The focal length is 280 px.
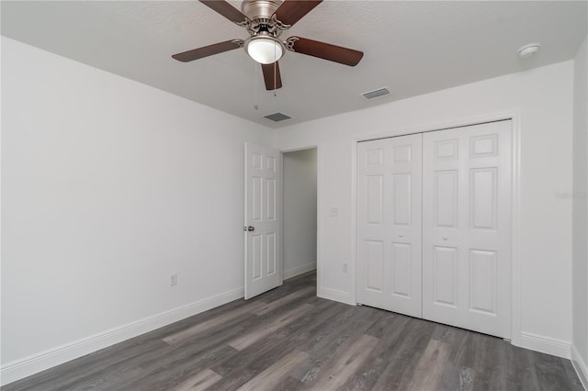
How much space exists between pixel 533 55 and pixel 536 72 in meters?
0.37

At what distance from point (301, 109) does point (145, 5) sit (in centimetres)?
210

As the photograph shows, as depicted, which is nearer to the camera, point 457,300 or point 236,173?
point 457,300

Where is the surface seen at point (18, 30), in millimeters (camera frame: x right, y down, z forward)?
(-1927, -1155, 1929)

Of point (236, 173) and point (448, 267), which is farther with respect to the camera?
point (236, 173)

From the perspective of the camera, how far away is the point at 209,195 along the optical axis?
346 cm

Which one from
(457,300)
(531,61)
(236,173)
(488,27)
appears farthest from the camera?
(236,173)

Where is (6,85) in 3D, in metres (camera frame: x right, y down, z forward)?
(-2.11, -0.81, 2.02)

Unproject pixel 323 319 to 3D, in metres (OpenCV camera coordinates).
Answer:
(0.33, 1.39, 3.07)

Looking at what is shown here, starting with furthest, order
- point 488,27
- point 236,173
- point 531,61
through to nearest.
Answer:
1. point 236,173
2. point 531,61
3. point 488,27

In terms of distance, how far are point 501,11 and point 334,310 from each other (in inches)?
122

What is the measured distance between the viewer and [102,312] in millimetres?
2482

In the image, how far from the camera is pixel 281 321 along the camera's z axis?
9.84ft

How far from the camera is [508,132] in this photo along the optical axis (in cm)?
260

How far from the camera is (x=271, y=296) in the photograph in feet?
12.6

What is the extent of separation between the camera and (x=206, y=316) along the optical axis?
318 centimetres

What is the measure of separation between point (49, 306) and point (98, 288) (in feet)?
1.12

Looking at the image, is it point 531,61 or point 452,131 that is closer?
point 531,61

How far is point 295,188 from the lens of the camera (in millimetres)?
5004

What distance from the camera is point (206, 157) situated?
135 inches

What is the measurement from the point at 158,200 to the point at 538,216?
363cm

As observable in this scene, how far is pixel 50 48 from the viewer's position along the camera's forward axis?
2.15 m

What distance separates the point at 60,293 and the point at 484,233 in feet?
12.6
